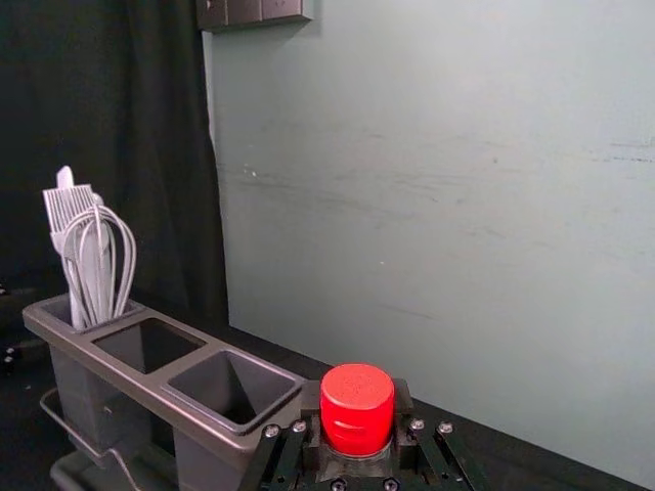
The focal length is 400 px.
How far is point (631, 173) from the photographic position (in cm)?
53.4

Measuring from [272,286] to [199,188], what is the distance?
0.920ft

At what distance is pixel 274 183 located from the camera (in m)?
0.86

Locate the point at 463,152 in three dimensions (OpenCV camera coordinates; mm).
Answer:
(218, -150, 642)

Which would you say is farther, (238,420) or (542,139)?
(542,139)

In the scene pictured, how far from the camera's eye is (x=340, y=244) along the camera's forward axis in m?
0.81

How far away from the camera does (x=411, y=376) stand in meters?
0.80

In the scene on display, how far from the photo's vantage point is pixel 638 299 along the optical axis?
56.5 cm

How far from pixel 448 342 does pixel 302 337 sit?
1.124 ft

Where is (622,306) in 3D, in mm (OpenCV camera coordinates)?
(428, 87, 578)

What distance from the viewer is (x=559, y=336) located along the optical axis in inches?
24.95

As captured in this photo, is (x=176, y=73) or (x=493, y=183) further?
(x=176, y=73)

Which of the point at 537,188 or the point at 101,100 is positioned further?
the point at 101,100

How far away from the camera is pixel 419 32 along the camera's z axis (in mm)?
629

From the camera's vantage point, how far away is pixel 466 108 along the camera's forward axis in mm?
623

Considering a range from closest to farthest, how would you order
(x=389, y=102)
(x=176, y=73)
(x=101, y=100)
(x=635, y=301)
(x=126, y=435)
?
(x=126, y=435)
(x=635, y=301)
(x=389, y=102)
(x=101, y=100)
(x=176, y=73)

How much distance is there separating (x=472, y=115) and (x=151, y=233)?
2.329 feet

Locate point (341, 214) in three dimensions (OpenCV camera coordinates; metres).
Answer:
(0.028, -0.063, 0.790)

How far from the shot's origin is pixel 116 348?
26.4 cm

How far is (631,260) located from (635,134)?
0.562ft

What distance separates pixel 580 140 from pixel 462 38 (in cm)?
22.8

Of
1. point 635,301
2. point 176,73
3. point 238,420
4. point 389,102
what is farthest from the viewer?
point 176,73

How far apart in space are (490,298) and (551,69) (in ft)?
1.17
